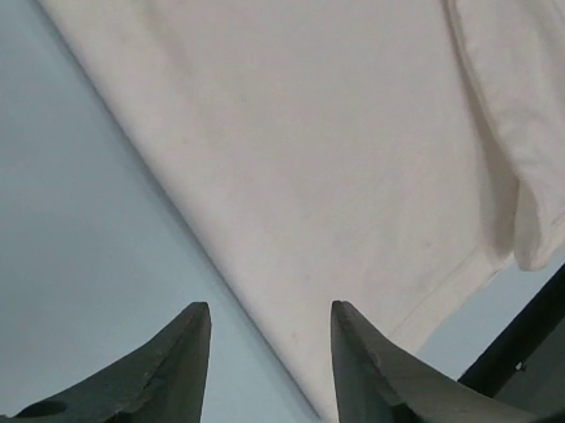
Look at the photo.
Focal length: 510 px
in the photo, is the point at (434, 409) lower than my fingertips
yes
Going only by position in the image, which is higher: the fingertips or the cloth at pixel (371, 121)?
the cloth at pixel (371, 121)
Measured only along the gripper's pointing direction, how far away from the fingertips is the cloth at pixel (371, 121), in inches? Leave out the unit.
4.2
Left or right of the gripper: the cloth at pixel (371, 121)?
right
